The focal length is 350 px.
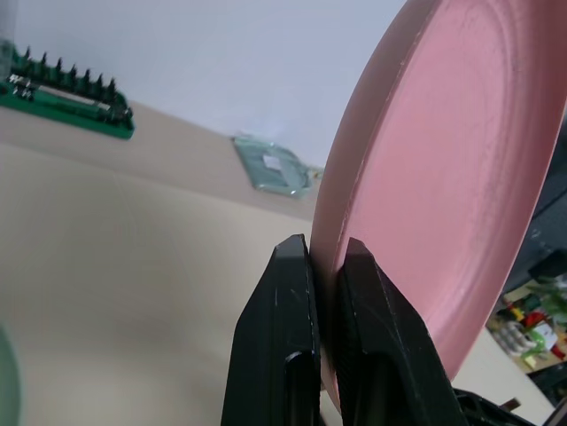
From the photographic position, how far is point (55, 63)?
448 millimetres

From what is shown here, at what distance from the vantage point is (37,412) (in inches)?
7.46

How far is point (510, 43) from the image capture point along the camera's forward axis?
14.8cm

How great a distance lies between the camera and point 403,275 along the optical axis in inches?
6.21

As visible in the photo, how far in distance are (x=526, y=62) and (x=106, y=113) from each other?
0.43 meters

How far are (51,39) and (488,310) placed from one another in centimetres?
54.5

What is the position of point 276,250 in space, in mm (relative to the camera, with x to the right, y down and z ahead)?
(-2, 8, 81)

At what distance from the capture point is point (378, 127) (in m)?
0.07

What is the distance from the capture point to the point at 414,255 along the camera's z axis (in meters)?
0.16

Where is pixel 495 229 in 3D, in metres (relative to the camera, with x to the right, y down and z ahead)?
(0.124, 0.008, 0.203)

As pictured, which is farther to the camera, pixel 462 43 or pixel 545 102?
pixel 545 102

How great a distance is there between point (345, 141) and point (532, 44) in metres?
0.14

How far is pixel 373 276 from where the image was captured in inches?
2.87

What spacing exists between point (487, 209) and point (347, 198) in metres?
0.17

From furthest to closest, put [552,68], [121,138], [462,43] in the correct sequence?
[121,138] > [552,68] > [462,43]

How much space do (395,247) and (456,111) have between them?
6.2 centimetres

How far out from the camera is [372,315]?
0.213ft

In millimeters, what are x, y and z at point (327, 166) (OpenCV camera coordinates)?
(10, -11, 79)

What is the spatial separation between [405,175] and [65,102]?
41.7 centimetres

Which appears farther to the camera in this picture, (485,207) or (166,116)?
(166,116)

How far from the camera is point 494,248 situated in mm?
204

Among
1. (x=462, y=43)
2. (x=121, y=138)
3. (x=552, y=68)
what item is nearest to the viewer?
(x=462, y=43)
